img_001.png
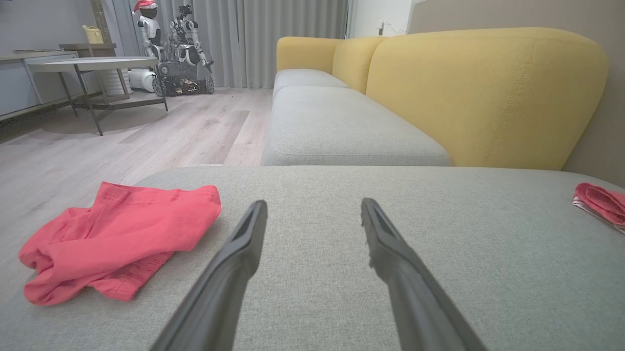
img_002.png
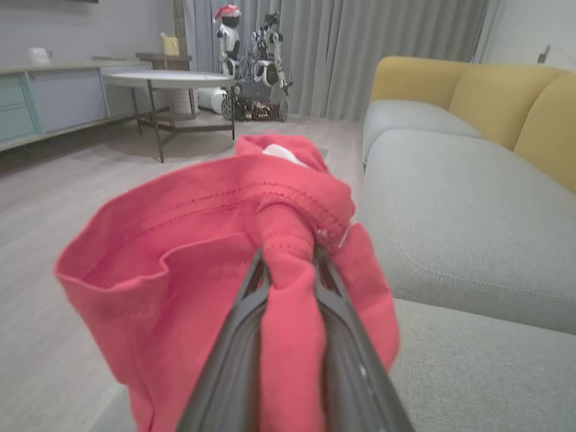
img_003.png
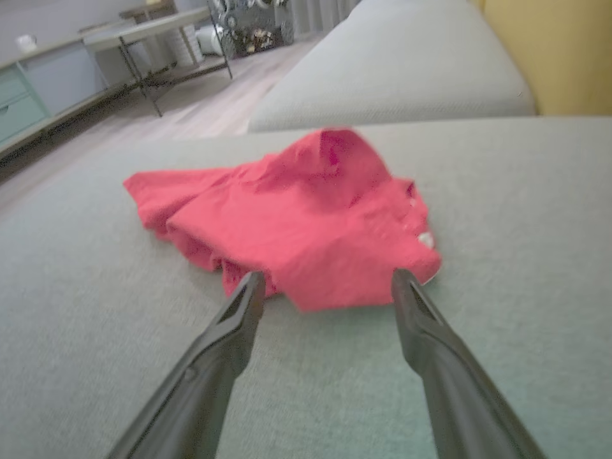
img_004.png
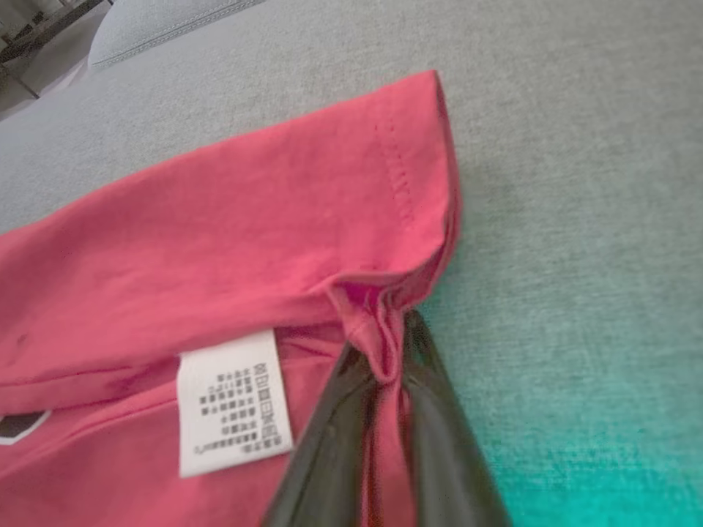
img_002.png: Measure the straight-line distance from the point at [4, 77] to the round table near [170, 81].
~0.780 meters.

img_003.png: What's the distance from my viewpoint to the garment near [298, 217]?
~0.204 meters.

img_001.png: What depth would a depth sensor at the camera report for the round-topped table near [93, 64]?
~1.460 meters.

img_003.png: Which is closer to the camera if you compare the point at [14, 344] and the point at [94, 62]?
The point at [14, 344].

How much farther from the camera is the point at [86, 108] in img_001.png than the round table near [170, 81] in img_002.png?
0.364 meters.

